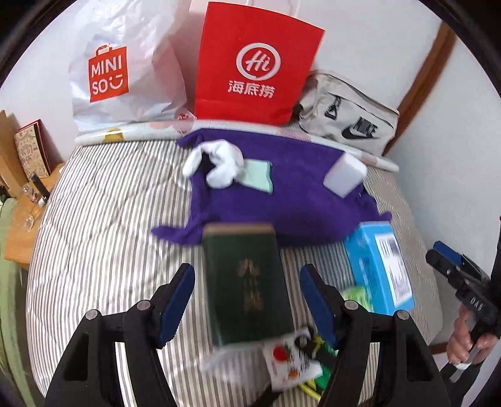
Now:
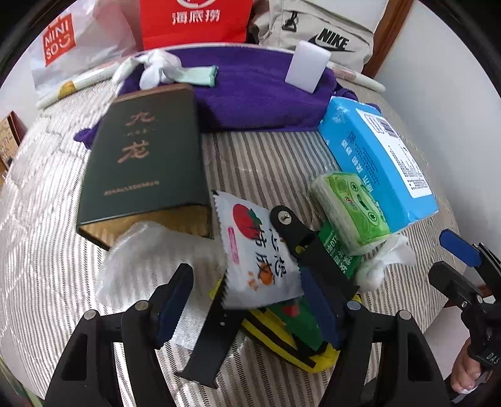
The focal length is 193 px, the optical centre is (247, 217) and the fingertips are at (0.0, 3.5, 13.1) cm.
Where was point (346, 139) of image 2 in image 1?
[362, 259]
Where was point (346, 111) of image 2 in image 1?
[368, 241]
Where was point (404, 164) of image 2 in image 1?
[396, 280]
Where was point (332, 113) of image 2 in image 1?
[358, 237]
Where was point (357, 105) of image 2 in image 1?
[376, 229]
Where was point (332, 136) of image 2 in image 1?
[353, 253]
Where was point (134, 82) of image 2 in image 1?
[202, 175]
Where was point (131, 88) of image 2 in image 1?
[200, 181]
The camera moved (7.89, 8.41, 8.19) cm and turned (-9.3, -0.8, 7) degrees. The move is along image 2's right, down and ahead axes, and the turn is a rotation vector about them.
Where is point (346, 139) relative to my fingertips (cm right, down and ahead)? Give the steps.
In image 1: (362, 259)
Lens distortion: too large to triangulate
Estimated depth ≈ 17.1 cm
Right of the camera ≈ 10.4 cm
Down from the camera ≈ -8.2 cm
Offset = (right, down, depth) - fingertips = (10.4, -8.2, 17.1) - (0.0, 3.5, 13.1) = (10.4, -11.7, 4.0) cm
Is that point where the fingertips would close? no
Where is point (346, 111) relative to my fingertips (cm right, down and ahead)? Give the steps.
In image 1: (368, 241)
Lens distortion: too large to triangulate
Estimated depth ≈ 15.9 cm
Right of the camera ≈ 10.3 cm
Down from the camera ≈ -11.0 cm
Offset = (right, down, depth) - fingertips = (10.3, -11.0, 15.9) - (0.0, 3.5, 13.1) = (10.3, -14.5, 2.8) cm
Is that point where the fingertips would close? no
